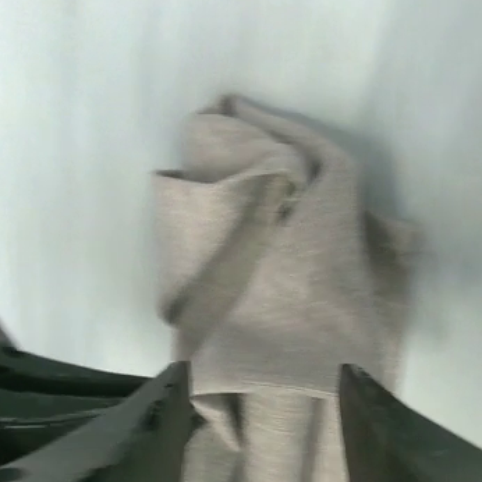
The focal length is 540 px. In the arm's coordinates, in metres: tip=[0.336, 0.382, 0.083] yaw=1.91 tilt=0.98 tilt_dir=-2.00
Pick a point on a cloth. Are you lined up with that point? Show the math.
Cloth: at (284, 279)
Where the gripper would land if lowered straight down: (366, 325)
Gap right in the picture ≈ -0.026 m
Gap up in the picture ≈ 0.013 m
Picture right, in the arm's axes = (cos(yaw), sin(yaw)) = (cos(1.91), sin(1.91)) = (-0.333, 0.943)
Picture up, in the arm's axes = (-sin(yaw), cos(yaw)) = (-0.943, -0.333)
Move = gap right * picture right + gap up * picture up = -0.026 * (-0.333, 0.943) + 0.013 * (-0.943, -0.333) = (-0.004, -0.029) m
New position = tip + move = (0.336, 0.382) + (-0.004, -0.029) = (0.332, 0.353) m
Distance to move = sqrt((-0.004)^2 + (-0.029)^2) = 0.029 m
Lined up (within 0.02 m)? 0.029 >= 0.02, so no
